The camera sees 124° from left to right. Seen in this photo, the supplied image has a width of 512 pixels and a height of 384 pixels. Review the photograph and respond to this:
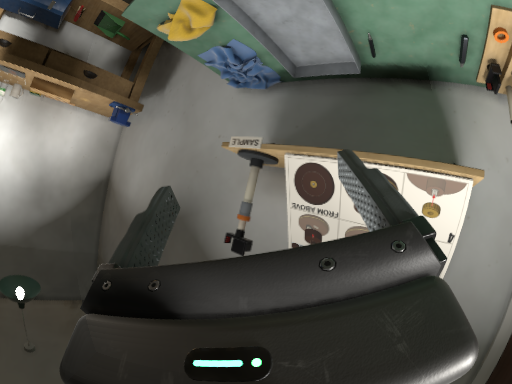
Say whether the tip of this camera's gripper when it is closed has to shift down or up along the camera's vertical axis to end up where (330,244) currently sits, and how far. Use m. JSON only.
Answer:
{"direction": "down", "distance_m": 0.022}

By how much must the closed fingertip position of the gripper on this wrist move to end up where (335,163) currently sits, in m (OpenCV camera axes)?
(0.170, -0.053, 0.328)

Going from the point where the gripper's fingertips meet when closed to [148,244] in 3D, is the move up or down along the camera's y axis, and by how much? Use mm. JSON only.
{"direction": "down", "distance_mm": 35}

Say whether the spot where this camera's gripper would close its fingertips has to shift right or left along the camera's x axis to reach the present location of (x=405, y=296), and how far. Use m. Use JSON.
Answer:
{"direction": "right", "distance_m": 0.035}

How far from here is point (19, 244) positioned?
3.905 feet

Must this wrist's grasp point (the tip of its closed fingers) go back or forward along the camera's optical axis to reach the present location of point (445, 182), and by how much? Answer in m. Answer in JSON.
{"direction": "forward", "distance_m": 0.188}

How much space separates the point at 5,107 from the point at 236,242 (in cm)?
198.5

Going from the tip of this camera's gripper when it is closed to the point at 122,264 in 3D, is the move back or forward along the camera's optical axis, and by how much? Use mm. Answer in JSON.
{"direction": "back", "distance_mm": 60}

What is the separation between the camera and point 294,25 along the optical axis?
0.506 m

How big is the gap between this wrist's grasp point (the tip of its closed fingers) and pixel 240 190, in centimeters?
73.7

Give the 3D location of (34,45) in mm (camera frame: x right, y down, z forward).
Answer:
(-1265, -836, 731)

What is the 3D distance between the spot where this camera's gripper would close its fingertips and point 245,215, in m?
0.505

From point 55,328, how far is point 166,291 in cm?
211.2

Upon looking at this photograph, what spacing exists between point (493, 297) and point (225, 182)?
0.994 m

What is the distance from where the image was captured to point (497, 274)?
0.349 meters

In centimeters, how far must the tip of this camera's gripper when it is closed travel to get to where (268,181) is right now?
66.9

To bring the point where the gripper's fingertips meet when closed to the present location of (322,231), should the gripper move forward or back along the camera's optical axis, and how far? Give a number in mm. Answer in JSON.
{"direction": "forward", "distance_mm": 410}

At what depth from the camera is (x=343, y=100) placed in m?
0.695

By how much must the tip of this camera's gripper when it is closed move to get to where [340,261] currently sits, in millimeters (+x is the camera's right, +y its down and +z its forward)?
(24, 25, -95)

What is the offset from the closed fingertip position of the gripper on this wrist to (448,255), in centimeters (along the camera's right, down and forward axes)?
(40.5, 14.0, 21.6)
